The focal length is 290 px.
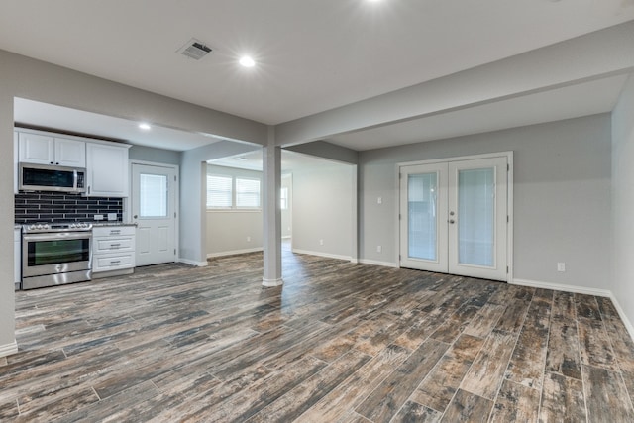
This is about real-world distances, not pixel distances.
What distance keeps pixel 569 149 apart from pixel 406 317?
3363 millimetres

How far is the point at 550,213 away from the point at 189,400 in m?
4.91

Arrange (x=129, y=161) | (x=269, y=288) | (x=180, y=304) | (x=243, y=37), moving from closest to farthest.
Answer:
1. (x=243, y=37)
2. (x=180, y=304)
3. (x=269, y=288)
4. (x=129, y=161)

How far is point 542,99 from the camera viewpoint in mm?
3328

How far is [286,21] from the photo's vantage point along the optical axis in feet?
6.50

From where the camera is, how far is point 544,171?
427cm

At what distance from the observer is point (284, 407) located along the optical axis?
1.73 m

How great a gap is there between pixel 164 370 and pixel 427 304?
2.83 metres

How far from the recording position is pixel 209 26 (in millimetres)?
2039

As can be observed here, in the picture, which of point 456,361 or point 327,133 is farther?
point 327,133

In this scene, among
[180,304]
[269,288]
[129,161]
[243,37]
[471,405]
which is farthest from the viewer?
[129,161]

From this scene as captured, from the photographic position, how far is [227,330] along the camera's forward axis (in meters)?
2.83

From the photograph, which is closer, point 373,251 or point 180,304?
point 180,304

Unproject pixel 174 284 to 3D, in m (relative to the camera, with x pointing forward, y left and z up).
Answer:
(4.53, 2.19, -1.13)

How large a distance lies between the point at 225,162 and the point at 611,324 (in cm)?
684

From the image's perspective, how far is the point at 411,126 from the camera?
4.35 meters

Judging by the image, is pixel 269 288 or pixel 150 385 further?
pixel 269 288

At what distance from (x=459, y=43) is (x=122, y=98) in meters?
3.08

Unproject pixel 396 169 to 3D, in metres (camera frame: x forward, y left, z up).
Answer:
(5.78, -1.57, 0.82)

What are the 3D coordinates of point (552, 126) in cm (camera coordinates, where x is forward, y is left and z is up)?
(420, -336, 122)

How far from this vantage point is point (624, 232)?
9.52 ft

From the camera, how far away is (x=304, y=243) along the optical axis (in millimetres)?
7770

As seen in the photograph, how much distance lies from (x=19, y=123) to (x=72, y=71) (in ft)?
9.51
